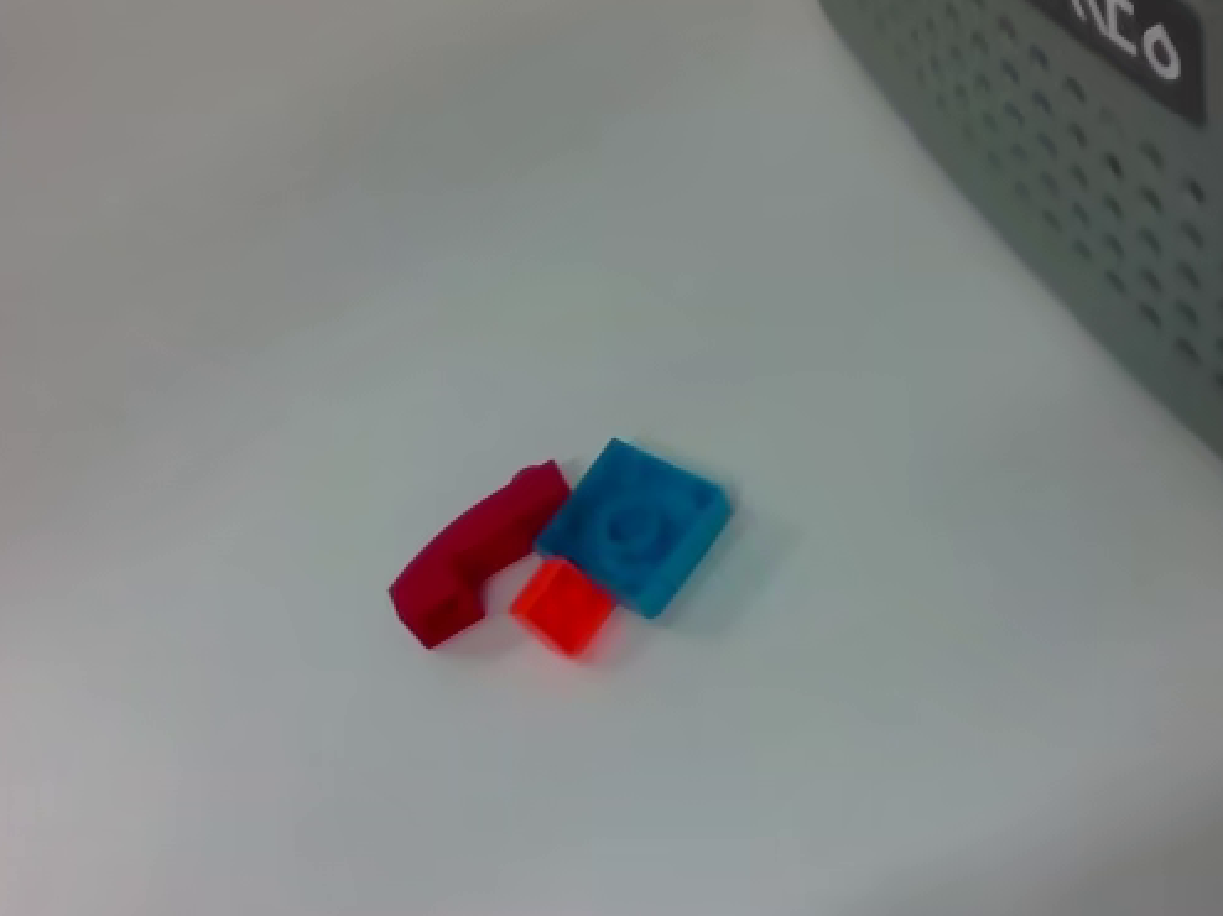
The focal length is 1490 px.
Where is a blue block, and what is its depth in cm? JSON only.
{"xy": [642, 518], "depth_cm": 33.2}
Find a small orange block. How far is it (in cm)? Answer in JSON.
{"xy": [565, 610], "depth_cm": 32.7}
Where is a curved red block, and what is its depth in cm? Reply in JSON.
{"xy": [439, 587], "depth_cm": 33.5}
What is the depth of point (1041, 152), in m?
0.29
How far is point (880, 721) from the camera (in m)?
0.30
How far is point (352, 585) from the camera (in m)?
0.36
